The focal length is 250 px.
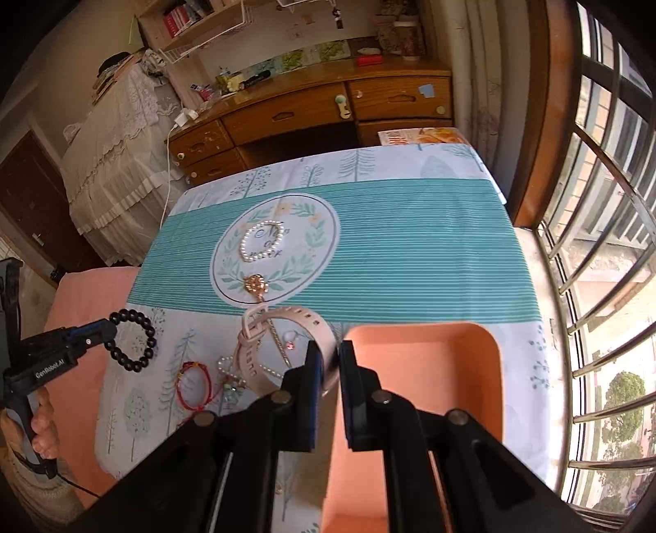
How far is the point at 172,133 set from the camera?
823 millimetres

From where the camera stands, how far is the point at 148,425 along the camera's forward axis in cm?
24.2

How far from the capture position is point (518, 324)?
0.200 m

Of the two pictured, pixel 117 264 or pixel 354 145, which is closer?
pixel 354 145

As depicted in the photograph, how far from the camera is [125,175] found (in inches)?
34.72

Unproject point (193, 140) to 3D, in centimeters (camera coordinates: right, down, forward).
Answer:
(-57.8, -60.8, 83.1)

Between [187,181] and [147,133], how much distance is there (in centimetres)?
36.3

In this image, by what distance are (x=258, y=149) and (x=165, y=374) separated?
3.021 feet

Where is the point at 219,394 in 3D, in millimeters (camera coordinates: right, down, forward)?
(-125, 127, 247)

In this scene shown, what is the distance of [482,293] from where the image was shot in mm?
229

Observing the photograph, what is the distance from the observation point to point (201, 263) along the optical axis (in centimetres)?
36.9

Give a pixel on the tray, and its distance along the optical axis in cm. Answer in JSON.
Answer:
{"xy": [484, 369], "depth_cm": 18.1}

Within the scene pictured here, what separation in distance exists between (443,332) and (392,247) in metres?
0.127

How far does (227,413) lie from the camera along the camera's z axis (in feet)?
0.763

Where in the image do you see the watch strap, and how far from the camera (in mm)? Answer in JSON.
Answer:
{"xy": [267, 349], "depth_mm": 262}

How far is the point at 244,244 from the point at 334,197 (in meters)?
0.153

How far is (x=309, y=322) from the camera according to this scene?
0.127 meters

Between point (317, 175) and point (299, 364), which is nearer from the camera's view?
point (299, 364)

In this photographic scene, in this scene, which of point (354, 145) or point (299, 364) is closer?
point (299, 364)
